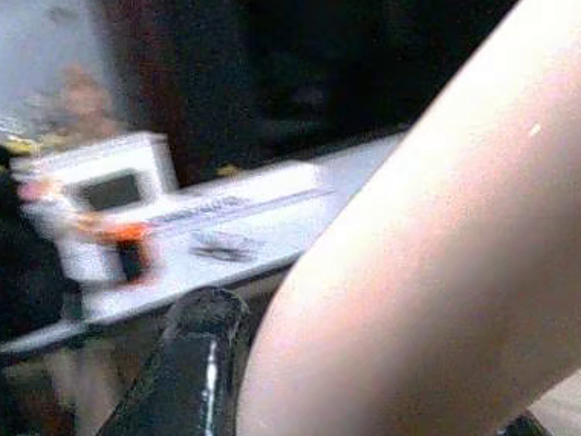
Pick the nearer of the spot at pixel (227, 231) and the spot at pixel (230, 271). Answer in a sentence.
The spot at pixel (230, 271) sits closer.
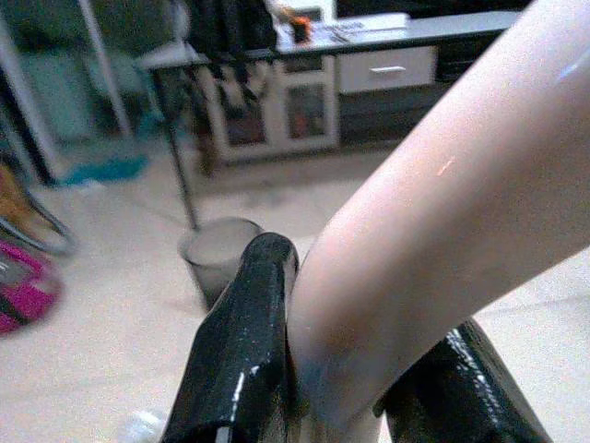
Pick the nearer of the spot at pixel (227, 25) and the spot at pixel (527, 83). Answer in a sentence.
The spot at pixel (527, 83) sits closer.
